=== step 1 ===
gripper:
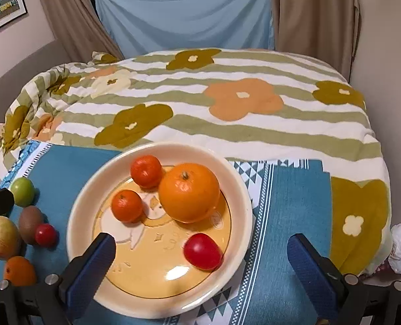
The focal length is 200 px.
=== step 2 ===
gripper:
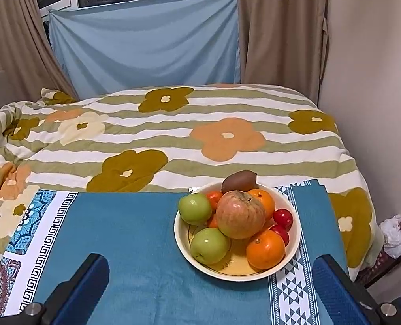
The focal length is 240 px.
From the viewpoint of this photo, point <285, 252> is 33.1 cm away.
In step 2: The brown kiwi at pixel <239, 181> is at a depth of 39.8 cm.
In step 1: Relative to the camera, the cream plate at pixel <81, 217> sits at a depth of 20.3 cm.
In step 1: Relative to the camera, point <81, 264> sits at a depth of 6.9 cm.
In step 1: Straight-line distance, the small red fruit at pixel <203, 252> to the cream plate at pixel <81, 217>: 15.0 cm.
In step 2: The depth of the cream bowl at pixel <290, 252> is 31.7 cm.
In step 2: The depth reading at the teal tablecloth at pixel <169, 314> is 28.5 cm.
